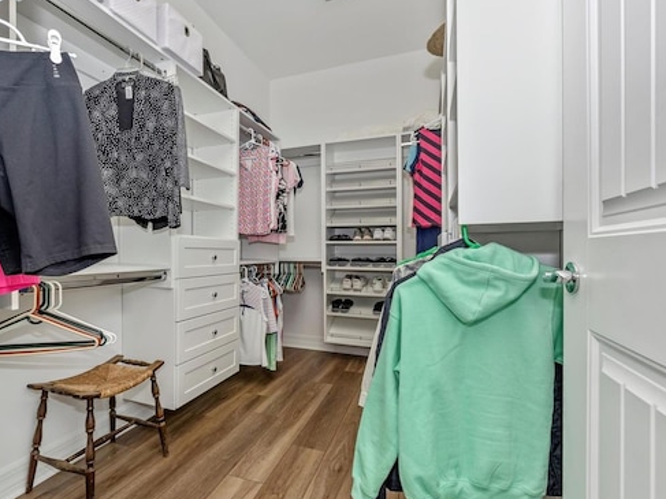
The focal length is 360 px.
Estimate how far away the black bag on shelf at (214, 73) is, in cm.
238.2
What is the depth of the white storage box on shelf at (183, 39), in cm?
187.2
